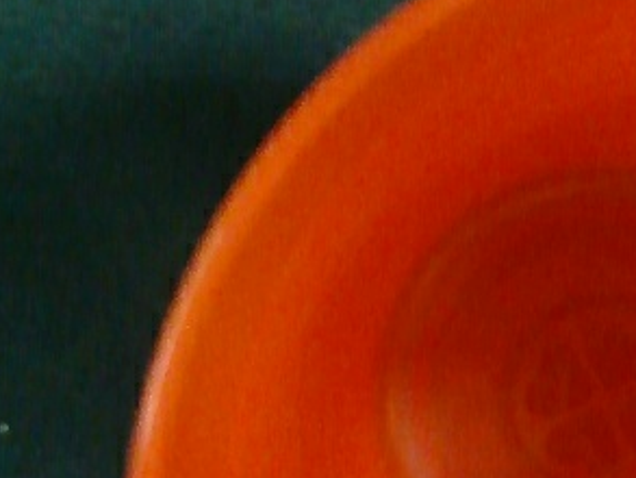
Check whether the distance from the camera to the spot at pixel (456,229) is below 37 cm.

Yep.

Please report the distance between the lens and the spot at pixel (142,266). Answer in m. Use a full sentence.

Measured from the camera, the spot at pixel (142,266) is 0.159 m away.

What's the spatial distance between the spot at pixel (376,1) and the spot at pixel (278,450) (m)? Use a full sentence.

The estimated distance from the spot at pixel (278,450) to the spot at pixel (376,1) is 0.070 m.

